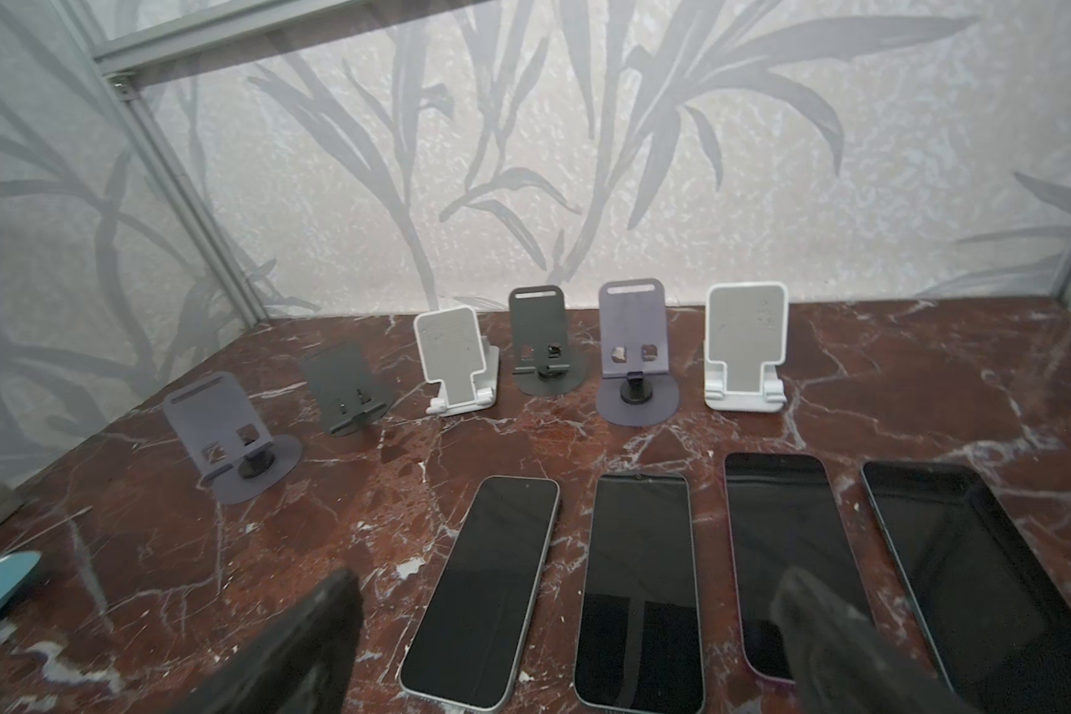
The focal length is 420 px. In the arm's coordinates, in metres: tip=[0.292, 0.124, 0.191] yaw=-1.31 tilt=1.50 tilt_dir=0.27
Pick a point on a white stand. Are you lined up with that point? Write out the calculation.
White stand: pixel (451, 361)
Where the gripper would land if it went straight down: below the image
Gap right in the image ≈ -0.137 m
Gap up in the image ≈ 0.316 m
Image right, in the arm's axes = (cos(yaw), sin(yaw)) = (cos(-1.31), sin(-1.31)) = (0.258, -0.966)
Image up, in the arm's axes = (-sin(yaw), cos(yaw)) = (0.966, 0.258)
Move = gap right · image right + gap up · image up = -0.137 · (0.258, -0.966) + 0.316 · (0.966, 0.258) = (0.270, 0.214) m
Target = tip + move = (0.292, 0.124) + (0.270, 0.214) = (0.562, 0.338) m
Distance to move = √(0.270² + 0.214²) = 0.345 m
Lined up (within 0.02 m)? 0.345 ≥ 0.02, so no
